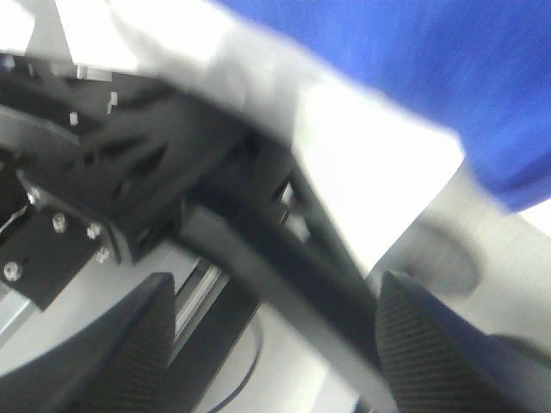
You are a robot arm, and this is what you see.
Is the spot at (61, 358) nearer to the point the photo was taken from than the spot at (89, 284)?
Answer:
yes
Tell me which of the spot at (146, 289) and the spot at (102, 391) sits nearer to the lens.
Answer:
the spot at (102, 391)
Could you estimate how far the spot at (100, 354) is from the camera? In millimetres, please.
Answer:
77 mm
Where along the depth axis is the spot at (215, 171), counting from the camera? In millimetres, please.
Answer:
361 mm
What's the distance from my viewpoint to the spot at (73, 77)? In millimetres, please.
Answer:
405 mm
